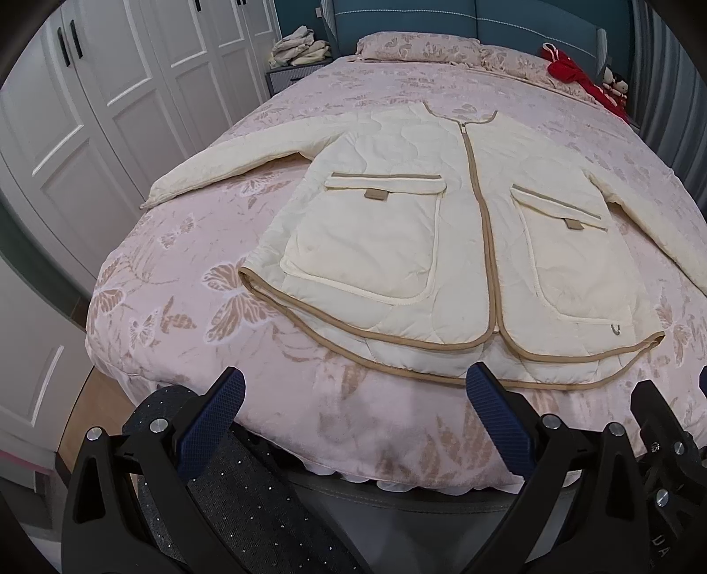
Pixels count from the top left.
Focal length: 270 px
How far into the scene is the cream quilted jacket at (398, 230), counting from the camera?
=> Its depth is about 0.279 meters.
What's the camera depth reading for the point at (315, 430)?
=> It's roughly 0.204 meters from the lens.
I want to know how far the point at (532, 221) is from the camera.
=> The depth is 0.273 meters.
